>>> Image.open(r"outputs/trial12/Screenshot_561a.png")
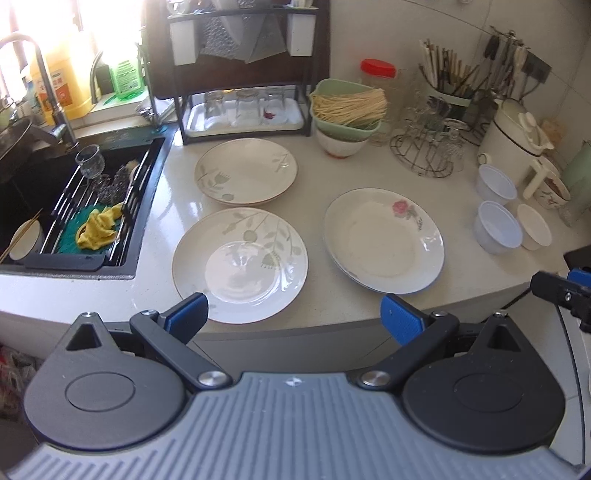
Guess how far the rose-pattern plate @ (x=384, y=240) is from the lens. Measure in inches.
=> Its depth is about 17.2 inches.
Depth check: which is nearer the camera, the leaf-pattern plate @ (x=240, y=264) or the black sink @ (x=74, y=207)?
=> The leaf-pattern plate, it seems.
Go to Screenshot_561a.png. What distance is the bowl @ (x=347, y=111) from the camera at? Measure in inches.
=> Estimated at 19.0 inches.
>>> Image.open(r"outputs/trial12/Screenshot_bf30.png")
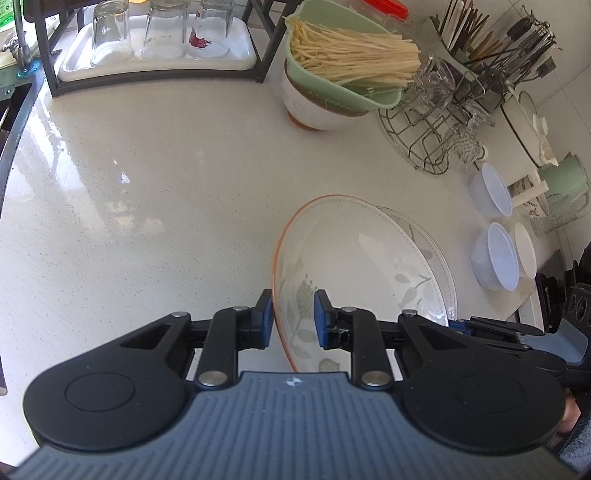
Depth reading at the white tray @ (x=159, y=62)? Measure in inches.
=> 10.3 inches or so.
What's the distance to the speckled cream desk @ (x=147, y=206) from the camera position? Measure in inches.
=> I'd estimate 8.8 inches.
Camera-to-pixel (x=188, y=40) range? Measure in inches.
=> That's 11.5 inches.
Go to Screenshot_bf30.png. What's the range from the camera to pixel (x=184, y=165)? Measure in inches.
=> I'd say 9.9 inches.
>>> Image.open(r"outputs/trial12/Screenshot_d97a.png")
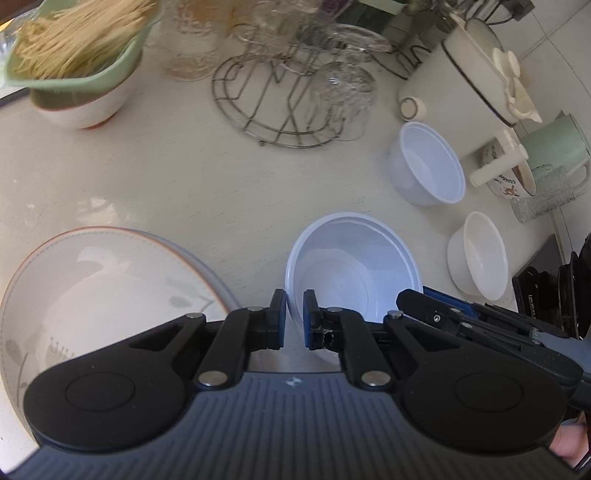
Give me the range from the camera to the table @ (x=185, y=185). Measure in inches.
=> 9.1 inches.
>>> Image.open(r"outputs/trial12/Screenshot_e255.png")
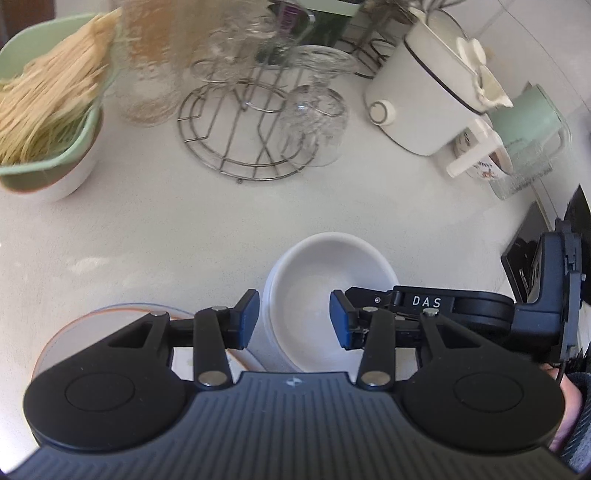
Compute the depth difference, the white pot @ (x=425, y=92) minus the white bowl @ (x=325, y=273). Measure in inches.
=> It's 2.4 inches farther away.
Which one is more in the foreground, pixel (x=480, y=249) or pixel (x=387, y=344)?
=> I'd say pixel (x=387, y=344).
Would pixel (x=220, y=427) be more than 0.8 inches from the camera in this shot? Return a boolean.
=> True
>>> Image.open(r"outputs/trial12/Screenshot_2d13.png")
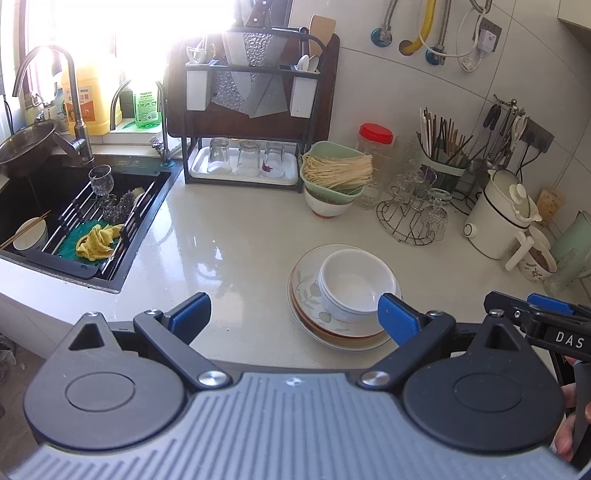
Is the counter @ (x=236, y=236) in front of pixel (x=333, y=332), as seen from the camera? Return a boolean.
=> False
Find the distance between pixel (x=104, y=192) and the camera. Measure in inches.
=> 24.2 inches.
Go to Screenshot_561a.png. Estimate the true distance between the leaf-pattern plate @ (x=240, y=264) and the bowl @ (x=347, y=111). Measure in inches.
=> Roughly 13.4 inches in a straight line.
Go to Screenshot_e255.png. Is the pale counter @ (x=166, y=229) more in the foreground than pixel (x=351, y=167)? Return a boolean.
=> True
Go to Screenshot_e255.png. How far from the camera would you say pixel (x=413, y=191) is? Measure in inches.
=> It's 14.6 inches away.
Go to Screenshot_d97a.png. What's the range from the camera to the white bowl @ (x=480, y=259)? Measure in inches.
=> That's 13.3 inches.
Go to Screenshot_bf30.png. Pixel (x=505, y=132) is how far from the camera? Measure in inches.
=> It's roughly 16.7 inches from the lens.
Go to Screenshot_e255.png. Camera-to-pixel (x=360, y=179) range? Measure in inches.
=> About 13.3 inches from the camera.
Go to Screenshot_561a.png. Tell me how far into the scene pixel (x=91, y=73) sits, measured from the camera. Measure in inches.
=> Approximately 13.8 inches.
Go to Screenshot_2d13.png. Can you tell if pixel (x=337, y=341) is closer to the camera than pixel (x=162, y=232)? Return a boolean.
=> True
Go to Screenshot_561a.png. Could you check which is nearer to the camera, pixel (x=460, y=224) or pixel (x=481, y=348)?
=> Looks like pixel (x=481, y=348).
